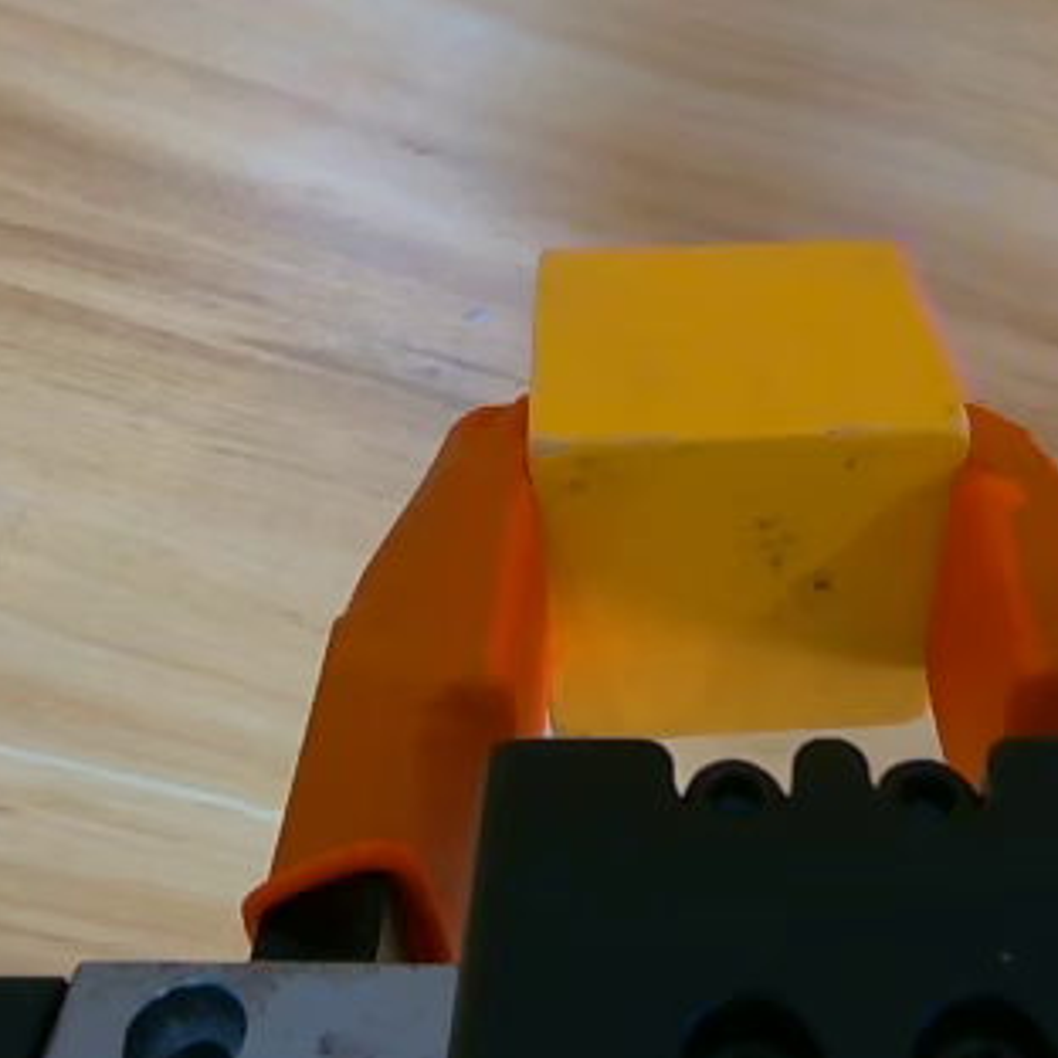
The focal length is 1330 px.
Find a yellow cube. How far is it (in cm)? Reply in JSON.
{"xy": [740, 408], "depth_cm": 12.6}
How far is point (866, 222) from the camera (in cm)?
22.7
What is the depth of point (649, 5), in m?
0.212
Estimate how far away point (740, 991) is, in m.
0.068
